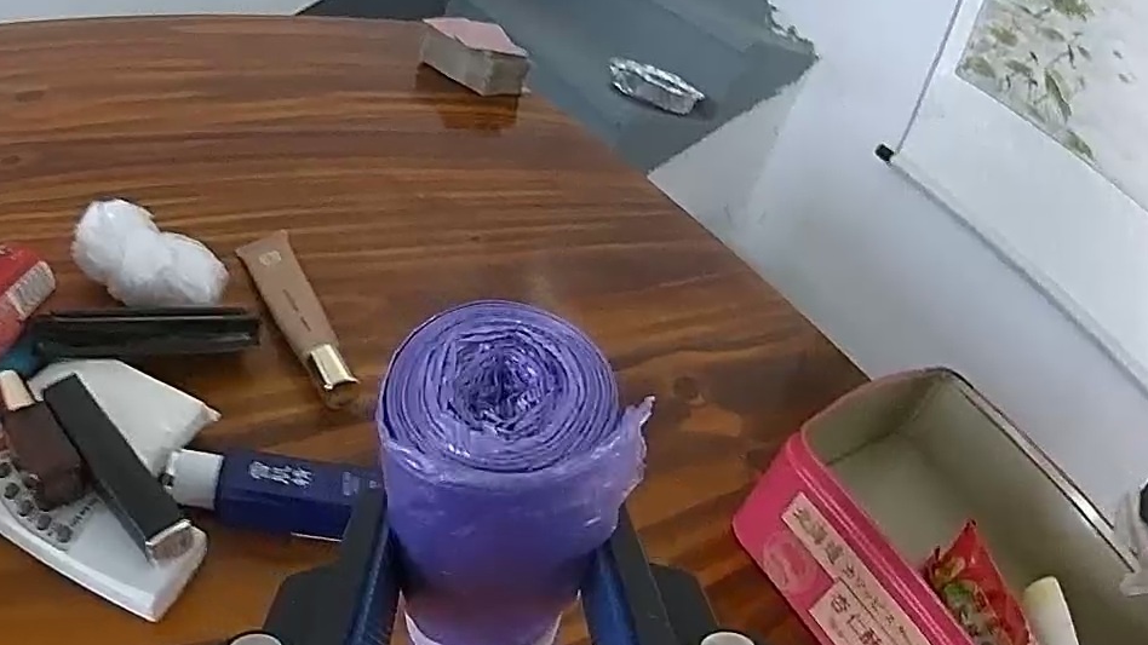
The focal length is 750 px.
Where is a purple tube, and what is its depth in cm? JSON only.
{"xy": [510, 448], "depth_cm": 9.1}
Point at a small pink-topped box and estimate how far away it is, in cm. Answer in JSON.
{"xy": [914, 453], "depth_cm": 39.0}
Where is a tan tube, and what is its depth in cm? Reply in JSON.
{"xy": [268, 257], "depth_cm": 38.0}
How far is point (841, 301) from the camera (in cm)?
139.7
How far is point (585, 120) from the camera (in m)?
1.460
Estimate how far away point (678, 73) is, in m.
1.507
